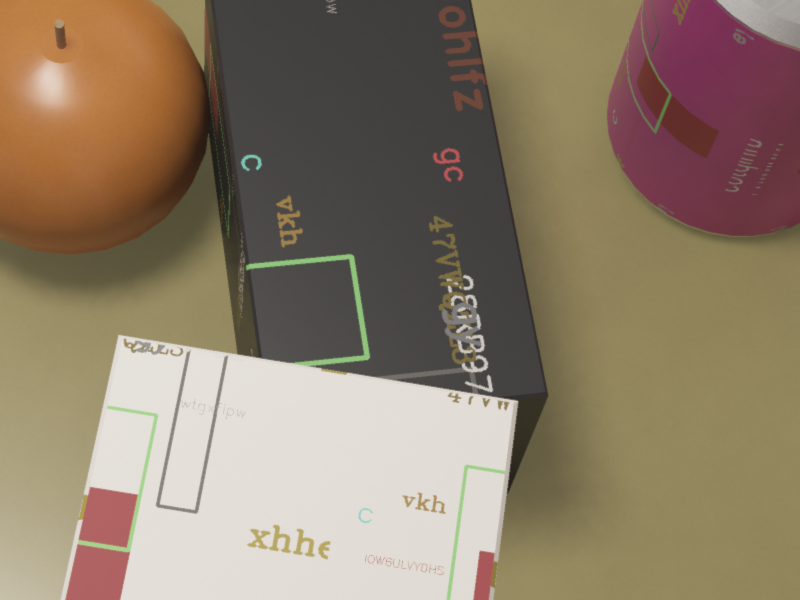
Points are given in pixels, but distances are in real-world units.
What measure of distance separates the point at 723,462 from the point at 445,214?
0.389ft

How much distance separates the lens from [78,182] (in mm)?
533

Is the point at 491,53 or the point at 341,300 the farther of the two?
the point at 491,53

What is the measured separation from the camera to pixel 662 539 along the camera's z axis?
1.855 feet

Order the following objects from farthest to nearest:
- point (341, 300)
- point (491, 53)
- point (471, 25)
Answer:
1. point (491, 53)
2. point (471, 25)
3. point (341, 300)

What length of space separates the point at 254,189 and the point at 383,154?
0.113 ft

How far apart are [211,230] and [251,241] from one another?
0.274 ft

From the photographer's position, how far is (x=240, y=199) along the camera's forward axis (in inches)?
20.32

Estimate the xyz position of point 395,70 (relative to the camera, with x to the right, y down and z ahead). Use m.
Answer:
(-0.001, -0.060, 0.536)

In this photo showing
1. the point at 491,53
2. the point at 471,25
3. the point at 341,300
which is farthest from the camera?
the point at 491,53

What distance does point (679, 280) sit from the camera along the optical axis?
60.0 centimetres

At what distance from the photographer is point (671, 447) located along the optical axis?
0.577 m

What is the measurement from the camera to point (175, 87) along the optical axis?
1.783 ft

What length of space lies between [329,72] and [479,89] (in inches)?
1.55

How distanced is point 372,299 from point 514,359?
0.038 metres

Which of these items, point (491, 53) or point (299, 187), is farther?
point (491, 53)

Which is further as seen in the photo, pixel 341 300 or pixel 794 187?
pixel 794 187

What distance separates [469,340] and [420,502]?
0.160 m

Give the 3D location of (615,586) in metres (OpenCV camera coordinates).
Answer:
(0.059, 0.078, 0.559)

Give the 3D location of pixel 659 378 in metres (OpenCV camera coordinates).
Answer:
(0.074, 0.022, 0.586)

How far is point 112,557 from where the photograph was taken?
33.9 centimetres

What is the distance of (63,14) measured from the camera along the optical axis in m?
0.537

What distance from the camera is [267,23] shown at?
0.539 metres
